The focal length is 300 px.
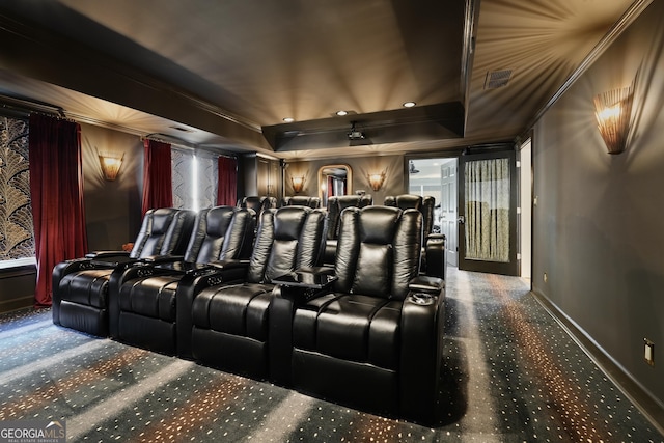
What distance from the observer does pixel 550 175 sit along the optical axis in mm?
3299

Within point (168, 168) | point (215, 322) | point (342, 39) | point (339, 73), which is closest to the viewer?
point (215, 322)

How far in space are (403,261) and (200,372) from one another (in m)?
1.67

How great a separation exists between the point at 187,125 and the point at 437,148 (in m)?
4.46

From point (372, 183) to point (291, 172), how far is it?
2098 millimetres

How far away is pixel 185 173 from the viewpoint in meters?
5.43

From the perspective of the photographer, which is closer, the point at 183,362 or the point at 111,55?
the point at 183,362

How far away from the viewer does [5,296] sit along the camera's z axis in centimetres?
333

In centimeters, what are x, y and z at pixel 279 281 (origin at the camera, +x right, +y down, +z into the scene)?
(-33, 38, 188)

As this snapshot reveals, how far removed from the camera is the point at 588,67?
2.39 m

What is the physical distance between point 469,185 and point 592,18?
3.81 m

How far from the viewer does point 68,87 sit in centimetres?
289

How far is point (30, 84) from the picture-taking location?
2.79m

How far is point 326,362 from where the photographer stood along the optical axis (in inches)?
69.4

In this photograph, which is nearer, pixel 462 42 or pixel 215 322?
pixel 215 322

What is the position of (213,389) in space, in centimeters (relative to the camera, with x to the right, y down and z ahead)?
(-77, 109, 192)

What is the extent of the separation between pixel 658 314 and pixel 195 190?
6.03m

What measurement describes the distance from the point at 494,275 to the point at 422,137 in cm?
273

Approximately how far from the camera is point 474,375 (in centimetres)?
207

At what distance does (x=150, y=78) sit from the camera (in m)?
3.56

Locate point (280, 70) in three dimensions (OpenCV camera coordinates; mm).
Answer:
(-581, -1714, 3355)

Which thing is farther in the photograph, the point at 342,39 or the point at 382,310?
the point at 342,39

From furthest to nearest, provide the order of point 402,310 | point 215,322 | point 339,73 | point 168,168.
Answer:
point 168,168 → point 339,73 → point 215,322 → point 402,310
